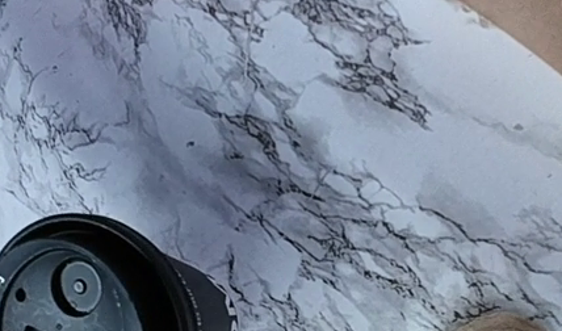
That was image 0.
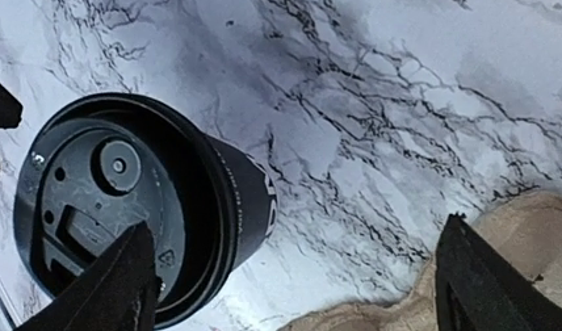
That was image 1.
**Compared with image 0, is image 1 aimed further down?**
Yes

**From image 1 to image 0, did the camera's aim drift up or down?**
Up

